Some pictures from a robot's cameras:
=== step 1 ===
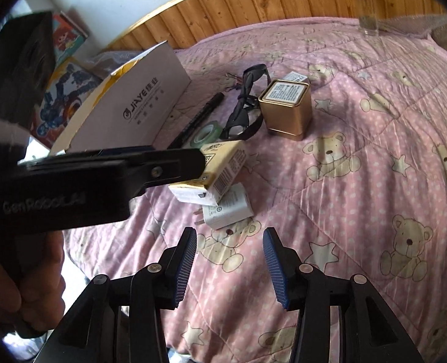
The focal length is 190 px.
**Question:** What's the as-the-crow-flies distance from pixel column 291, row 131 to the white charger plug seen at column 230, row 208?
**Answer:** 10.8 cm

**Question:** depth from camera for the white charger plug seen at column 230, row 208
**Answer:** 16.3 cm

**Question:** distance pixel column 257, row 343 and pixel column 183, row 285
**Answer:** 9.4 cm

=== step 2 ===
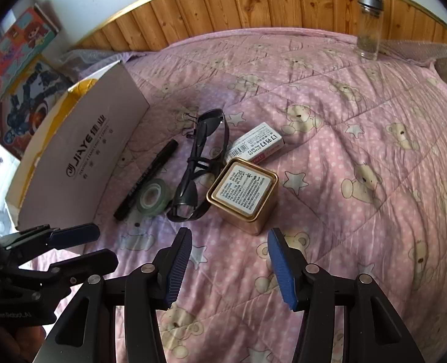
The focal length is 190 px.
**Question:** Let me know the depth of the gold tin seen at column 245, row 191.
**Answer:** 15.0 cm

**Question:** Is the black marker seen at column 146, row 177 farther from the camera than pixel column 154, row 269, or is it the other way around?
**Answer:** the black marker seen at column 146, row 177

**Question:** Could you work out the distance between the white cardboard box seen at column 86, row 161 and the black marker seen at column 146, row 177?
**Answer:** 10.1 cm

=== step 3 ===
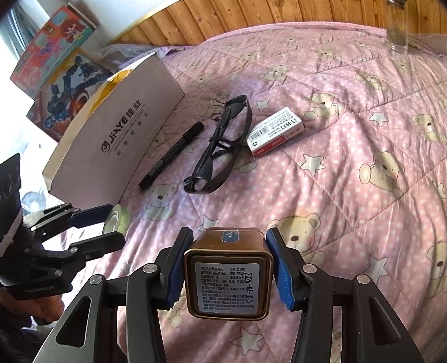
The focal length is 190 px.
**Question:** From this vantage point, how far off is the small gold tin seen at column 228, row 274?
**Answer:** 8.7 cm

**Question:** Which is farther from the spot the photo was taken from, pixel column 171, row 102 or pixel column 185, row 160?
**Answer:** pixel column 171, row 102

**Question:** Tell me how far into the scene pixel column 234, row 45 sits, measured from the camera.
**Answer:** 44.2 cm

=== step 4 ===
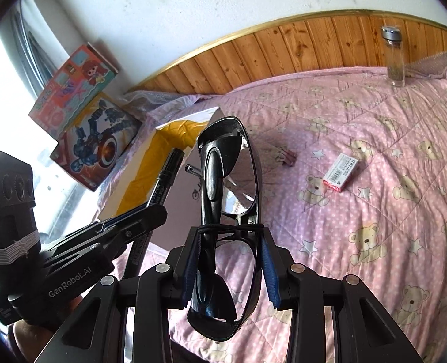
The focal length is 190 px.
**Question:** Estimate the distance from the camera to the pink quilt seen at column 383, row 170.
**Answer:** 23.8 cm

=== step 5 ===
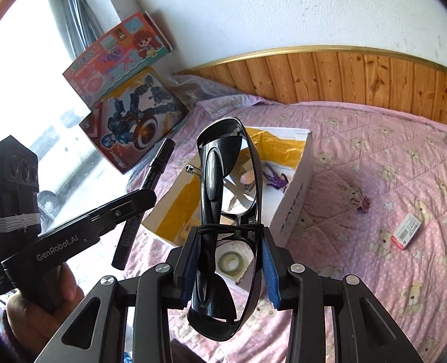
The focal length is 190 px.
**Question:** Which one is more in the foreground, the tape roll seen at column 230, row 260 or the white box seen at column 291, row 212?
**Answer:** the white box

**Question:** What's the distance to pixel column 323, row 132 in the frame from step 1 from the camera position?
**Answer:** 18.8 cm

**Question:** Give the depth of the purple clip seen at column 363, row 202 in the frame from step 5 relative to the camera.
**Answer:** 29.9 cm

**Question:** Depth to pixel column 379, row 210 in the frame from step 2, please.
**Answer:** 14.9 cm

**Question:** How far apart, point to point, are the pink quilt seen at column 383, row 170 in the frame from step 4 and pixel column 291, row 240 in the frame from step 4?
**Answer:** 20.5 cm

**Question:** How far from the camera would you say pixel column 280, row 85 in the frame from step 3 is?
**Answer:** 26.7 cm

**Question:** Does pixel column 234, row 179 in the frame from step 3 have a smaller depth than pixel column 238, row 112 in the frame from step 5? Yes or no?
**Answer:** yes

